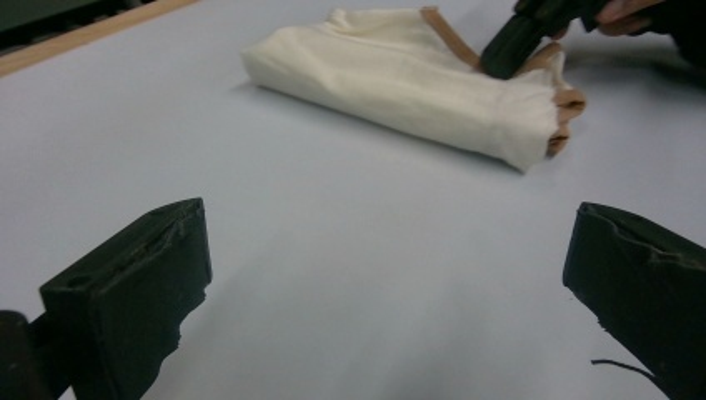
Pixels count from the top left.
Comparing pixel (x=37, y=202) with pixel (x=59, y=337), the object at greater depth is pixel (x=37, y=202).
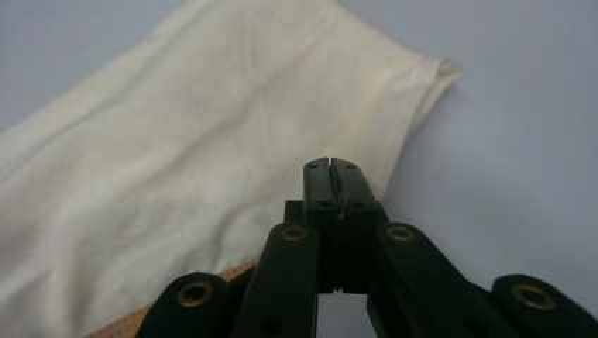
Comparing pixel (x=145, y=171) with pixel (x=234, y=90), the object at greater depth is pixel (x=234, y=90).
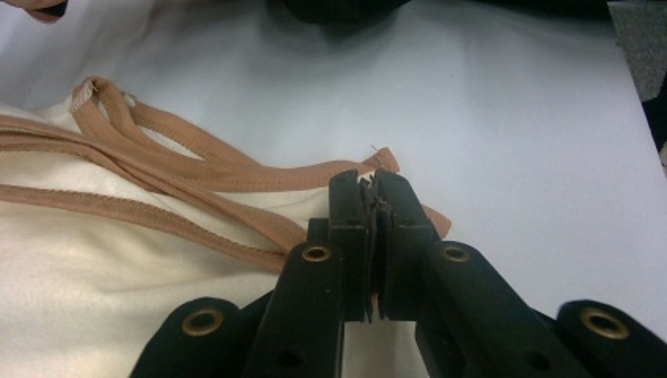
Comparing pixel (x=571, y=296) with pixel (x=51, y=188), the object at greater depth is pixel (x=51, y=188).
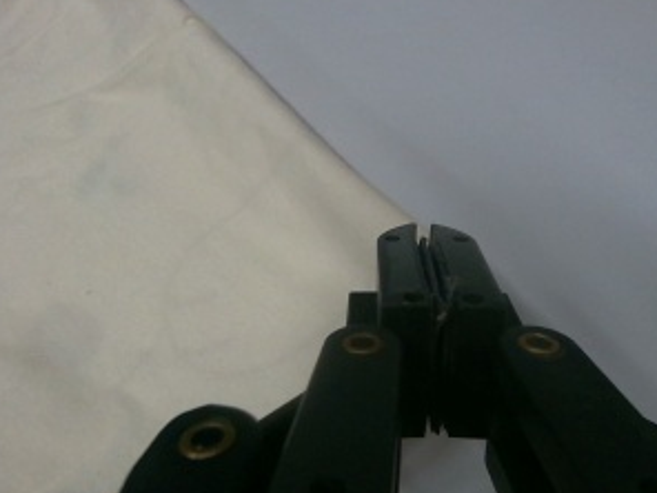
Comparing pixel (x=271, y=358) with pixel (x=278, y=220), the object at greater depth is pixel (x=278, y=220).
